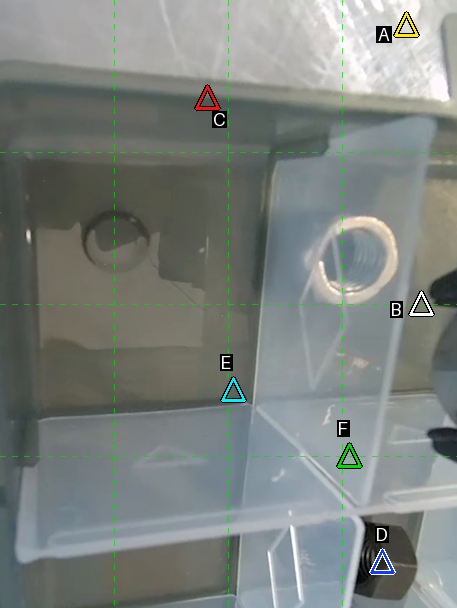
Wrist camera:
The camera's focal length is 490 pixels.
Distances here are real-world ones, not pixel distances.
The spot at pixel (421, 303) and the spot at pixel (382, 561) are 81mm apart.
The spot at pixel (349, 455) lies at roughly 100mm from the camera.
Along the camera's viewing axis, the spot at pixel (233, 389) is 144mm out.
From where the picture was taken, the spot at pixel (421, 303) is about 159mm away.
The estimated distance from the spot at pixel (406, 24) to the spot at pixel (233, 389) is 104mm.
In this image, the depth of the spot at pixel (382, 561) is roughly 150mm.
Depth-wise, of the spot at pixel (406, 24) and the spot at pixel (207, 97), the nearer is the spot at pixel (207, 97).
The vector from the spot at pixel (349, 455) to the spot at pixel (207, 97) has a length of 71mm.
